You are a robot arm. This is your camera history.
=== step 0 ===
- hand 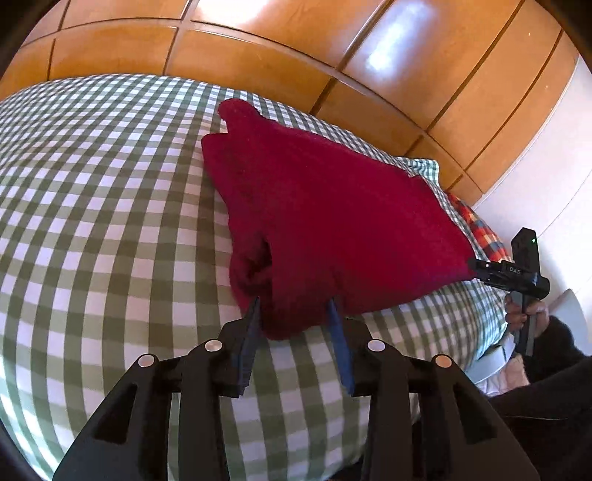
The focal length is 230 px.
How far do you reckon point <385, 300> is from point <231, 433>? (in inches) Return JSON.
{"value_in": 6.8}
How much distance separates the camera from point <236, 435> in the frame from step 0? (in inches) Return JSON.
{"value_in": 3.6}
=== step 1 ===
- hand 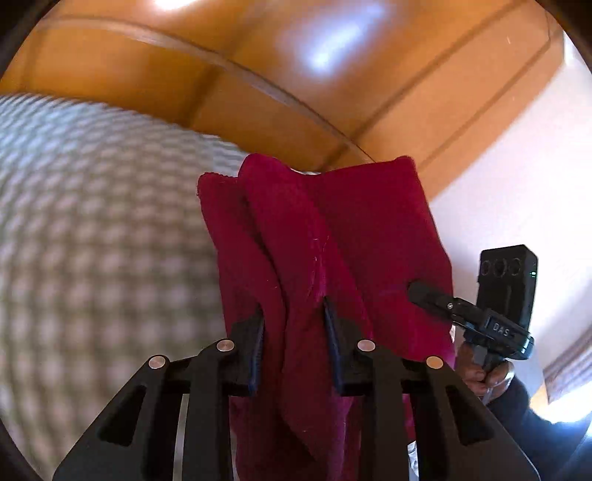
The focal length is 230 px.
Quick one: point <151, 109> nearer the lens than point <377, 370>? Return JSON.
{"value": false}
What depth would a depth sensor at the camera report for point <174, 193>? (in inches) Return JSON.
{"value_in": 9.3}
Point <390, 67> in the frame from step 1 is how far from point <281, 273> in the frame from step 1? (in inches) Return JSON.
{"value_in": 22.1}
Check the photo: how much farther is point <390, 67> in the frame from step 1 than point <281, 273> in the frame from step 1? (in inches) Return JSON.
{"value_in": 10.4}
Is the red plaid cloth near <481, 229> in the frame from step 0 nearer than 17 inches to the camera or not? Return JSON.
{"value": false}
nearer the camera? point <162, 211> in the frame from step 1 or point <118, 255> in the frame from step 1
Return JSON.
{"value": "point <118, 255> in the frame from step 1"}
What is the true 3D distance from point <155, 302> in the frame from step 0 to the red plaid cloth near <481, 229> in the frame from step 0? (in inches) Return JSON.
{"value_in": 36.0}
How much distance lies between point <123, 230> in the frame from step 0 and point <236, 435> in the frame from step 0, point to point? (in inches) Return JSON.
{"value_in": 6.2}
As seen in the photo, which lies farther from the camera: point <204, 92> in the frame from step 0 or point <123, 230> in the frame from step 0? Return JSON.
{"value": "point <204, 92> in the frame from step 0"}
